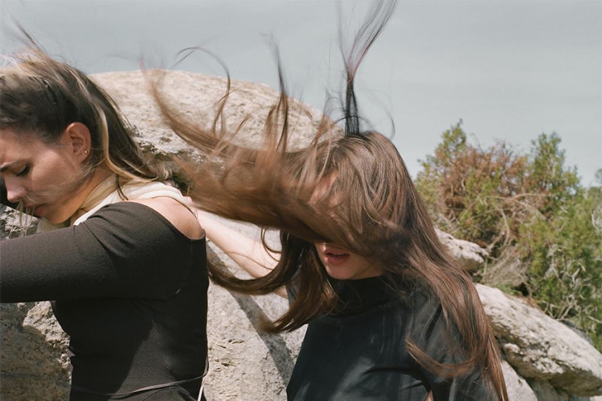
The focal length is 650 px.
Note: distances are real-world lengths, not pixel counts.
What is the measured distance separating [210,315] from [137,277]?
4.87 feet

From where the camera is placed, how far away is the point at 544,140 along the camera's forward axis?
6.98 meters

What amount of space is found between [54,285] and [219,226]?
1046mm

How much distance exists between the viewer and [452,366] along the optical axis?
5.77 ft

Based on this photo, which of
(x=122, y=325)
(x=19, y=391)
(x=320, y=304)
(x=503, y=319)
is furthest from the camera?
(x=503, y=319)

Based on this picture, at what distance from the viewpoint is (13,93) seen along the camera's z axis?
5.73 ft

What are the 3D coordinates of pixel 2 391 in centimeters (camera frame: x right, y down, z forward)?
(-129, 83, 280)

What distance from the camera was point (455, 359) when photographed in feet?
5.86

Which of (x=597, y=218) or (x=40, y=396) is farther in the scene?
(x=597, y=218)

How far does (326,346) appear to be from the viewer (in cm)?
208

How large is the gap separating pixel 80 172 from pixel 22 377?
1.45m

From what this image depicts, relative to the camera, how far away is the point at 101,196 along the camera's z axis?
1886 millimetres

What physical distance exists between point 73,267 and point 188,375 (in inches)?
19.3

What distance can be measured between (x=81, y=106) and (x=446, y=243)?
378cm

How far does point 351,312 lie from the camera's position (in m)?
2.07

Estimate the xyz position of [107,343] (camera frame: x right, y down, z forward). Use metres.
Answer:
(-0.51, 0.38, 1.72)

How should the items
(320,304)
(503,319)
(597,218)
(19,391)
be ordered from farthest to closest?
(597,218) > (503,319) > (19,391) > (320,304)

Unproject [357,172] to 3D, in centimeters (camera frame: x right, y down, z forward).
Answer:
(16, -8, 185)

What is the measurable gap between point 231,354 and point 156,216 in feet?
5.04

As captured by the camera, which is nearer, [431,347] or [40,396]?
[431,347]

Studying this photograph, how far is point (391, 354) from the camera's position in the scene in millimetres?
1880

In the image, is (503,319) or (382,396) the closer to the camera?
(382,396)

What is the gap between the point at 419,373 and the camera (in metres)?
1.86
